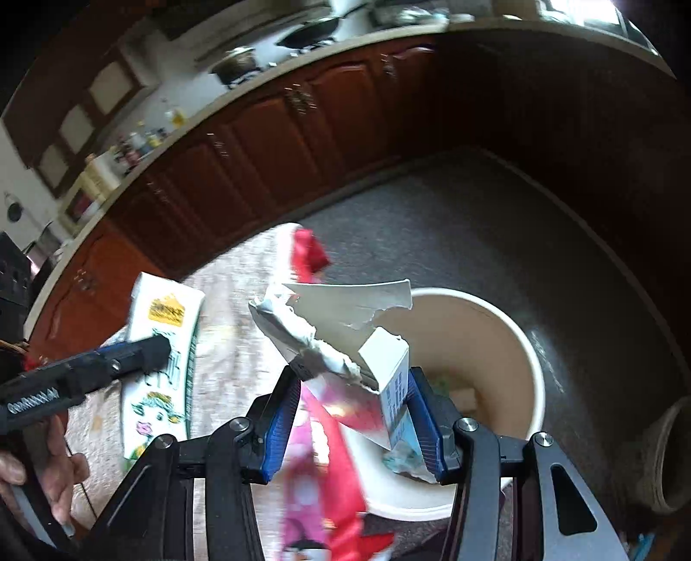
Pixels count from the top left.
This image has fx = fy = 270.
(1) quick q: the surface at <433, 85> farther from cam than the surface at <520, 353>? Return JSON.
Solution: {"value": true}
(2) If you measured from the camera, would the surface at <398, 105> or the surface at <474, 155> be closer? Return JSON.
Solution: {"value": "surface at <398, 105>"}
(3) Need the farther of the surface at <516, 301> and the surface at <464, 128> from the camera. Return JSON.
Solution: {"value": "surface at <464, 128>"}
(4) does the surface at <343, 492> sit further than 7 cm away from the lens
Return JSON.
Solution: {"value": true}
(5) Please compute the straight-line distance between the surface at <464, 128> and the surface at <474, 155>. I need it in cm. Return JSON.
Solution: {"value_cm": 16.7}
